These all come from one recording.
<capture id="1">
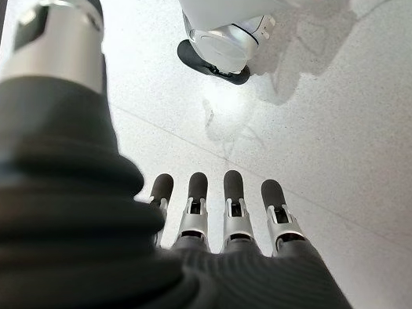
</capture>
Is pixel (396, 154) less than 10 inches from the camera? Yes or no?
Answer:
No
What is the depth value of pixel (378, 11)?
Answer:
21.5 inches
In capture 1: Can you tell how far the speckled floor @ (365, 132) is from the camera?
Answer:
25.6 inches
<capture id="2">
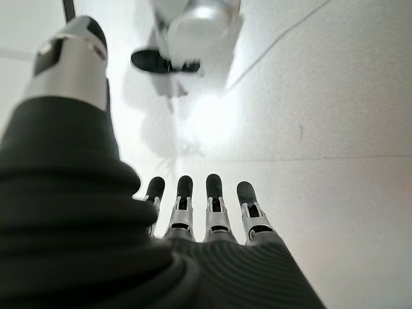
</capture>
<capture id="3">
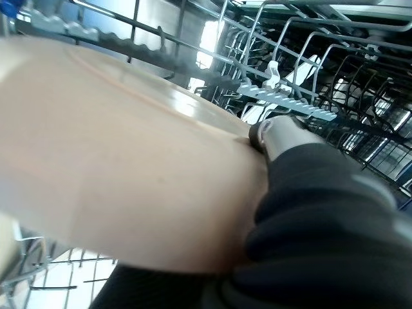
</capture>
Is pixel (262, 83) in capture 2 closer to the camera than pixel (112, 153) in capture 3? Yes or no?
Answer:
No
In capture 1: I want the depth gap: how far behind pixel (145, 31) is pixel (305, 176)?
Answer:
3.9 inches
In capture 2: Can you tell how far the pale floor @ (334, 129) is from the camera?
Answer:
24.0 inches
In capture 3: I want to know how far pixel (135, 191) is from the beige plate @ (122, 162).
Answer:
0.5 inches
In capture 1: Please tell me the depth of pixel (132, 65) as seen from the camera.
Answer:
25.4 inches
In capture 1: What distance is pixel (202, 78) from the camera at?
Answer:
25.2 inches
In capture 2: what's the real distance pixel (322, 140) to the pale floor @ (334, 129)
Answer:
2.0 inches
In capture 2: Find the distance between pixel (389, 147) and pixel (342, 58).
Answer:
13.8 inches
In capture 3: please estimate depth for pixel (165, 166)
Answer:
3.1 inches
